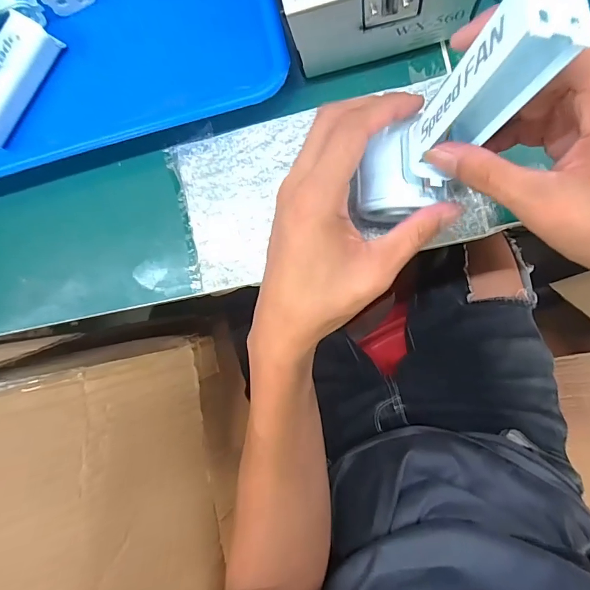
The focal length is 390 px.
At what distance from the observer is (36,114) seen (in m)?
0.334

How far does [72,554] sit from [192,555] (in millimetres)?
90

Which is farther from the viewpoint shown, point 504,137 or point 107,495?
point 107,495

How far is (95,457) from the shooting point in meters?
0.288

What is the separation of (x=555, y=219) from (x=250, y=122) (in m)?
0.230

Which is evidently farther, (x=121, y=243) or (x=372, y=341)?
(x=372, y=341)

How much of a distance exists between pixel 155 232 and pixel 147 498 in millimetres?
195

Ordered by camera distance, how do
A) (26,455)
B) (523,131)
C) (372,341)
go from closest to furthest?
(523,131)
(26,455)
(372,341)

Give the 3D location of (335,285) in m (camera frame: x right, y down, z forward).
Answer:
(0.023, -0.006, 0.215)

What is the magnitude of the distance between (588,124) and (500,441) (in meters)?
0.339

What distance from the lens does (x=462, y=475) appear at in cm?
36.8

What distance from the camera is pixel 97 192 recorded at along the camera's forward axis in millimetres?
337

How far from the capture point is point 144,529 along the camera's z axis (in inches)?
11.99

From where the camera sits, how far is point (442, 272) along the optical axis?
506mm

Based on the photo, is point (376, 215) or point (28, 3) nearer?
point (376, 215)

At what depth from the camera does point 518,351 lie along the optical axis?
1.435 feet

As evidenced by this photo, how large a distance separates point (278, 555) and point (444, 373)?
26.8cm

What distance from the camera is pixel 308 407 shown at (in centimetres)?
28.2

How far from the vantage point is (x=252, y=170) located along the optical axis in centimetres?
29.3

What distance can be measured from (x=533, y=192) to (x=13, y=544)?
0.341 meters

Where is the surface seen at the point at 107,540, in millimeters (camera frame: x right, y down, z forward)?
(-120, 157, 287)

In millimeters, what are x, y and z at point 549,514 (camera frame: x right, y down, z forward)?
(235, 199, 358)

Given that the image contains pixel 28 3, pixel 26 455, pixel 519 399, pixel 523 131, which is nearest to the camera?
pixel 523 131
